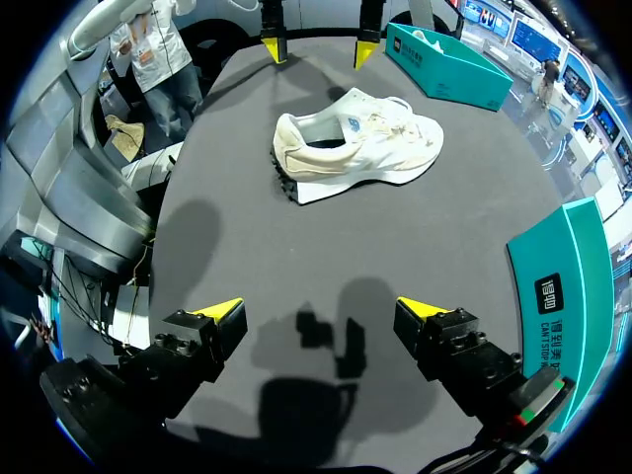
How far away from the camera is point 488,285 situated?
231mm

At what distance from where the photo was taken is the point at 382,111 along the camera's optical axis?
230 mm

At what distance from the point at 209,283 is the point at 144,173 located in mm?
814

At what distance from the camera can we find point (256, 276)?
26.0 centimetres

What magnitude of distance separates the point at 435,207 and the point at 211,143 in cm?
44.0

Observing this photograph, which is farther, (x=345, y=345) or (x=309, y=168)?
(x=309, y=168)

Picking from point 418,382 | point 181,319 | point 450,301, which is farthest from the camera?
point 450,301

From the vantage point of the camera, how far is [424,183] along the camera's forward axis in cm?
30.7

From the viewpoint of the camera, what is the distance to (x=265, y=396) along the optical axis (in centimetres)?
19.2

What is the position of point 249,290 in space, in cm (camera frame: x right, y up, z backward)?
(-9.2, -8.3, -25.2)

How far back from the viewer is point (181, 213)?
306 mm

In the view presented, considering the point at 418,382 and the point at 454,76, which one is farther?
the point at 454,76

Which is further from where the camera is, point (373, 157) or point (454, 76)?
point (454, 76)

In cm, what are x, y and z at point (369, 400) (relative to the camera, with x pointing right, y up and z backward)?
(6.1, -21.3, -18.6)

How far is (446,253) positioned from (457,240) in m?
0.031

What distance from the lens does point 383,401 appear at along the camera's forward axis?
183 millimetres

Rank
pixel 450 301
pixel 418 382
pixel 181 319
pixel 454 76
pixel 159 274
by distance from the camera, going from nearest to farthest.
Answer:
pixel 181 319, pixel 418 382, pixel 450 301, pixel 159 274, pixel 454 76

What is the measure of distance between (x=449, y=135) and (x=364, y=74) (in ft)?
0.987

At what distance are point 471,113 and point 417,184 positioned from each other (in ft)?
1.213

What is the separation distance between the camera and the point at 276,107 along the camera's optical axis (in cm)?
40.8

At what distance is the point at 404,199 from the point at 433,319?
0.248 meters

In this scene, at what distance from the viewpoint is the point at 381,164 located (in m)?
0.272

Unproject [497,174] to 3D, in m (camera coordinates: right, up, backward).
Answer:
(0.372, 0.112, -0.313)
